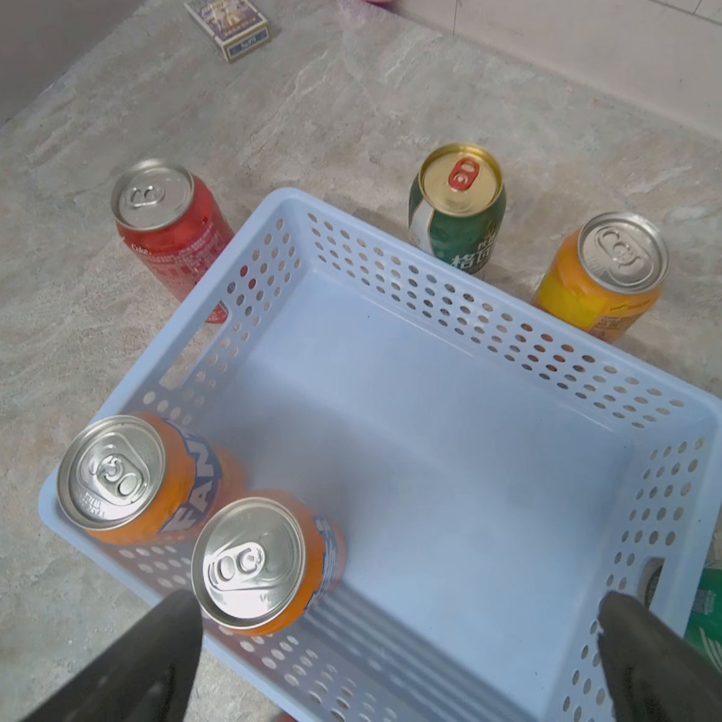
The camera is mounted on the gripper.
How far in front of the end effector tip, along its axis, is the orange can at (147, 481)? 4.0 in
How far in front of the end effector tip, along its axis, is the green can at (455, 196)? 8.9 in
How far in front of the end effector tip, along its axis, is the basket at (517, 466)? 7.6 in
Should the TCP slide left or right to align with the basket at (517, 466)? right
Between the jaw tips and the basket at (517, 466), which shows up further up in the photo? the basket at (517, 466)
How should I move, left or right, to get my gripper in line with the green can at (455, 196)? right
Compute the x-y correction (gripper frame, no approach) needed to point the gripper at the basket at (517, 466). 3.5 in right / 4.5 in down
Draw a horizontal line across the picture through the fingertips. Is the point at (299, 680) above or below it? below
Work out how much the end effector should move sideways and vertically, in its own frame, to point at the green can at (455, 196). 1.4 in right / 2.5 in up
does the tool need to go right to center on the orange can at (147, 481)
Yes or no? no
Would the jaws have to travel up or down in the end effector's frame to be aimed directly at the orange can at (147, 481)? down
